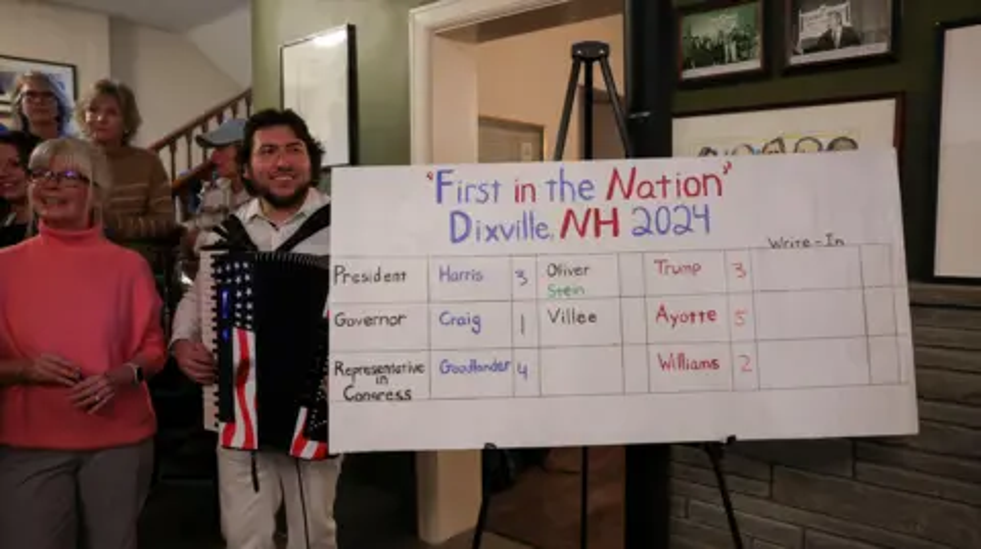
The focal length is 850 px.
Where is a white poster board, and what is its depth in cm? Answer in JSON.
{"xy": [620, 303], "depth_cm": 176.4}
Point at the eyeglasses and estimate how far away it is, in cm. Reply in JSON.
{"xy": [60, 178], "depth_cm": 202.2}
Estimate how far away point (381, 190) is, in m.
1.775
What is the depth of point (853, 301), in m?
1.748
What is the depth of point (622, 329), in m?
1.762
